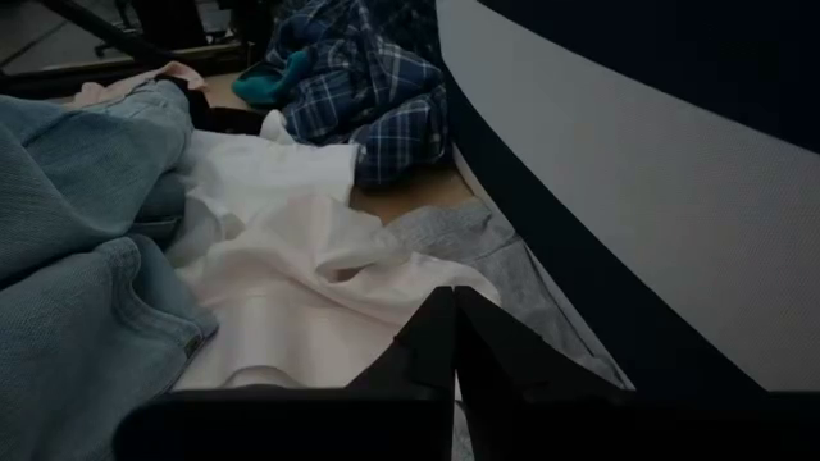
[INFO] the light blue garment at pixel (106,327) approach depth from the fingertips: 7 cm
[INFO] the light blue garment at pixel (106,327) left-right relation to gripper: left
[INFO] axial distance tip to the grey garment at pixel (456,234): 18 cm
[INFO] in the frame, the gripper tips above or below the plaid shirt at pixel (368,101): below
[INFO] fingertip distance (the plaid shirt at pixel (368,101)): 30 cm
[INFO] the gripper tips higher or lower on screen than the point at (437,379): higher
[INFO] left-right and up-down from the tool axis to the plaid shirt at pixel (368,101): left by 5 cm and up by 3 cm
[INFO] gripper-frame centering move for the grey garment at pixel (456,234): right by 2 cm and down by 5 cm
